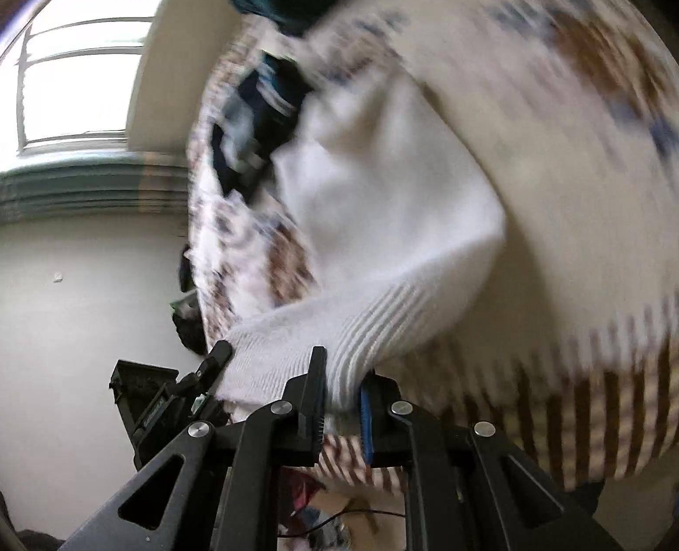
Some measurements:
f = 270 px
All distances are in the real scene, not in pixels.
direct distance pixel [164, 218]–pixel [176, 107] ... 116.3 centimetres.
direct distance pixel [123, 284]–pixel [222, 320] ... 170.8 centimetres.
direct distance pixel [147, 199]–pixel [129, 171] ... 38.9 centimetres.
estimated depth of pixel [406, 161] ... 23.9 centimetres.
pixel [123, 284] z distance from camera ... 170.0 centimetres.
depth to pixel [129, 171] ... 155.6 centimetres.
